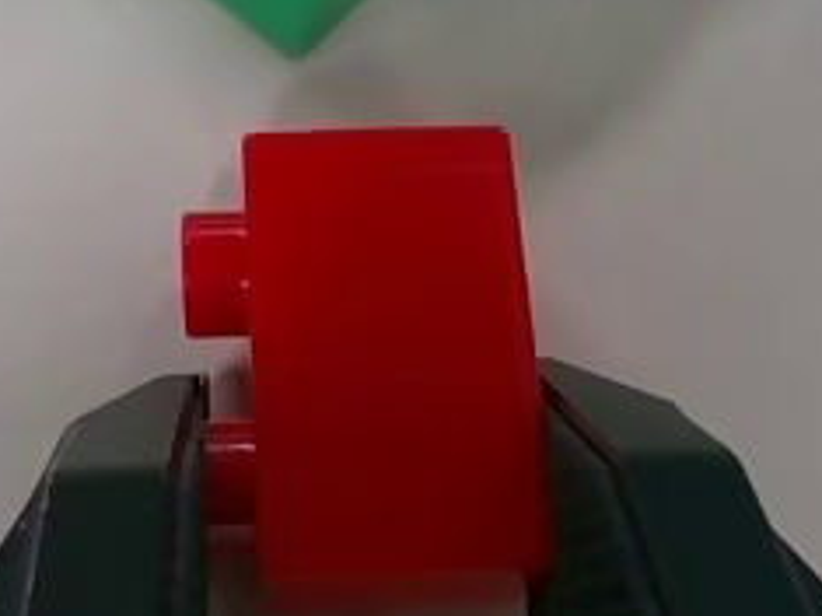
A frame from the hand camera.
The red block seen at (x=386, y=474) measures 18mm across.
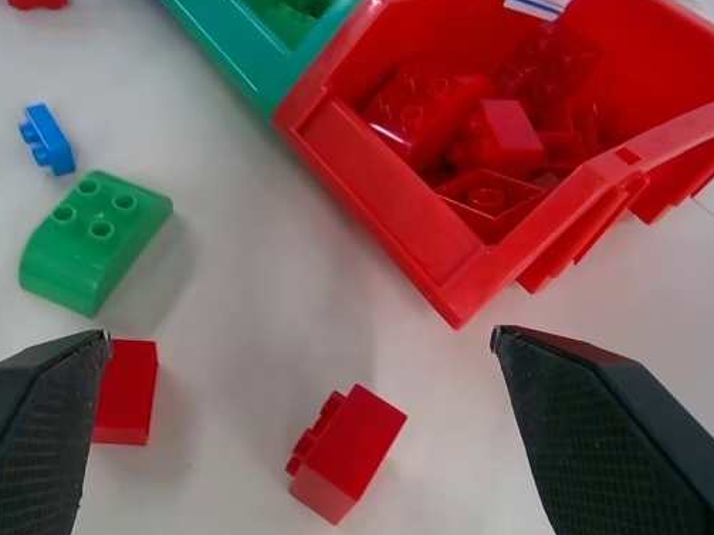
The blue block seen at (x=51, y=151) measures 15mm across.
